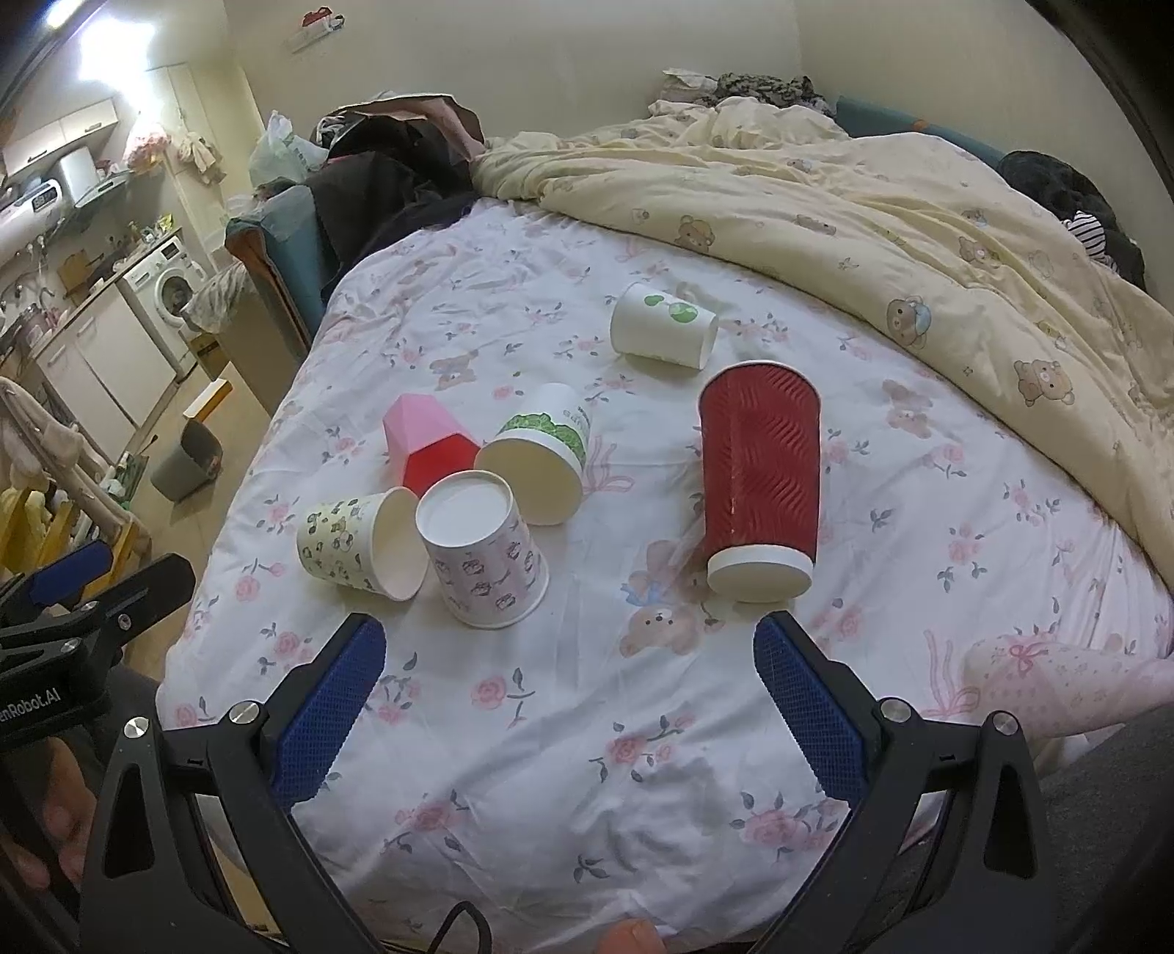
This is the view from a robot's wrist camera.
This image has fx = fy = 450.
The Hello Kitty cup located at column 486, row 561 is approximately 5.4 cm in width.
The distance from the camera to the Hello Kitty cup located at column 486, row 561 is 22.3 cm.
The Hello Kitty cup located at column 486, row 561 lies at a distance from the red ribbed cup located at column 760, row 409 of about 17.5 cm.
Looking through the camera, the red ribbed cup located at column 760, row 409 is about 24.4 cm away.
